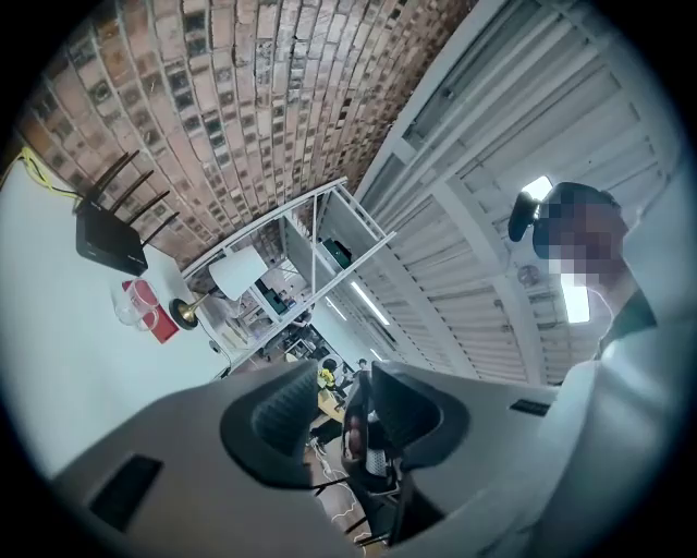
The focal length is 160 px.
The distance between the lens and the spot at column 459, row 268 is 2.18 m.
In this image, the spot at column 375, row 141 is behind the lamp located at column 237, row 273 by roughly 0.57 m.
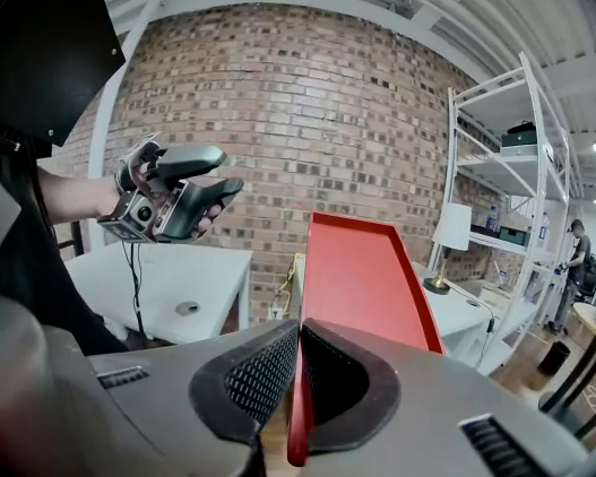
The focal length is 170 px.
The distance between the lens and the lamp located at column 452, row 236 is 0.56 m.
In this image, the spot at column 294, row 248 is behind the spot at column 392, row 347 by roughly 0.91 m.
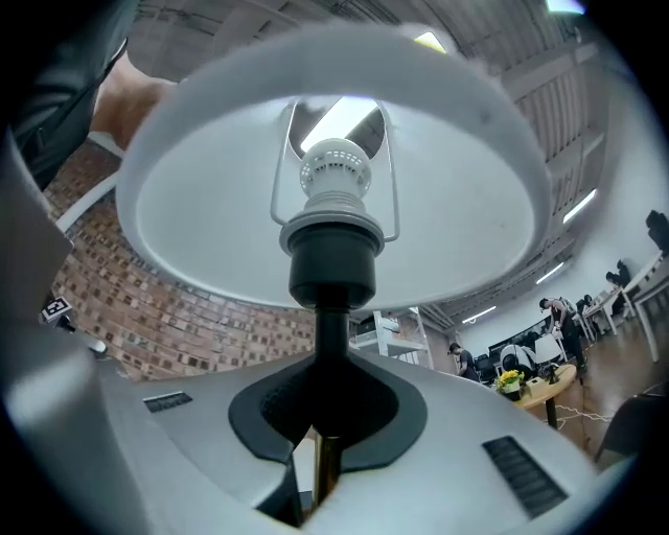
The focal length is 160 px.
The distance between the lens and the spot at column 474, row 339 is 3.44 m.
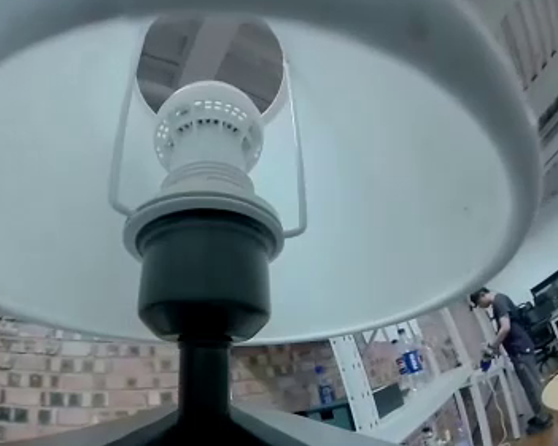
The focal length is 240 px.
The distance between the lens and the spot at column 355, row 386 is 0.44 m.
